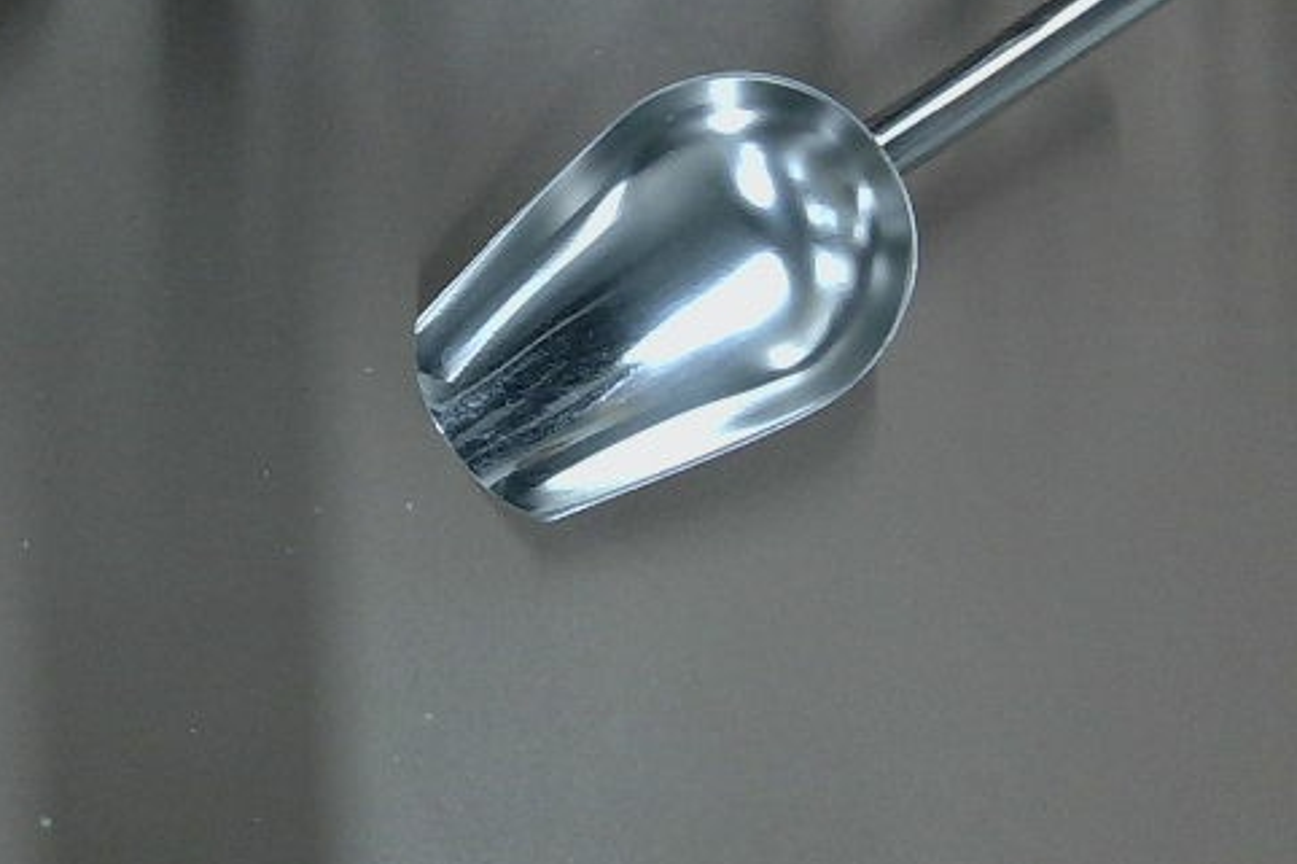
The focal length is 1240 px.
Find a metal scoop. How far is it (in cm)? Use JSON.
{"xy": [663, 300], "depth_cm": 35.2}
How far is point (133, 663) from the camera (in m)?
0.371
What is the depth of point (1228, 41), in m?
0.381
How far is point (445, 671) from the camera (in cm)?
37.3
